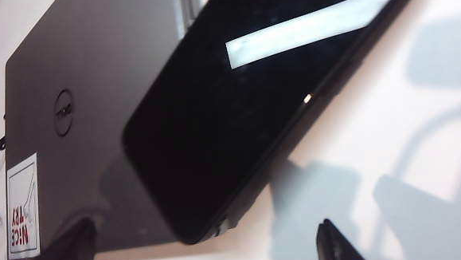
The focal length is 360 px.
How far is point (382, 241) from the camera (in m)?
0.140
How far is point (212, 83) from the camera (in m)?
0.180
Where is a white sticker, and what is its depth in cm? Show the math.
Pixel: (24, 243)
Edges: (22, 161), (23, 258)
Size in pixels = sqrt((23 - 22)^2 + (258 - 161)^2) = 97 px
Actual size ≈ 9.2 cm
Distance from the camera = focal length * actual size / size in pixels = 360 * 9.2 / 97 = 34.1 cm
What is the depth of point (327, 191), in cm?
15.8
